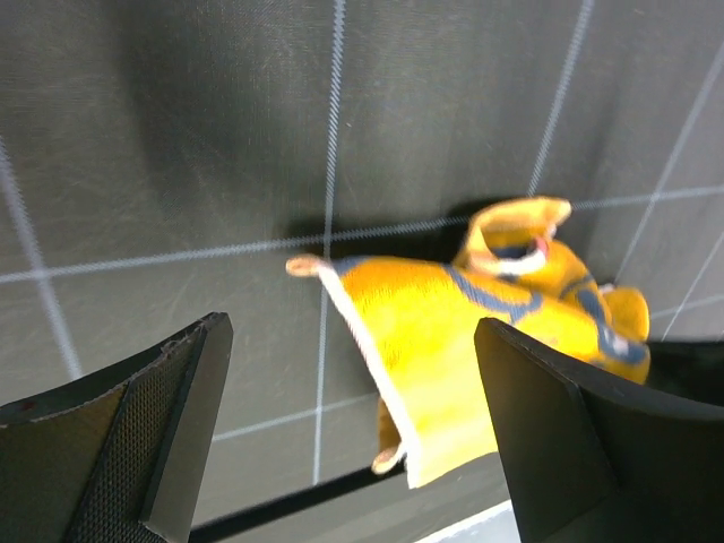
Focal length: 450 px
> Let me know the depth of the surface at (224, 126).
approximately 15.1 centimeters
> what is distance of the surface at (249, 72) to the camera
approximately 14.6 centimeters
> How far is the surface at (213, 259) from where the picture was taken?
approximately 17.5 centimeters
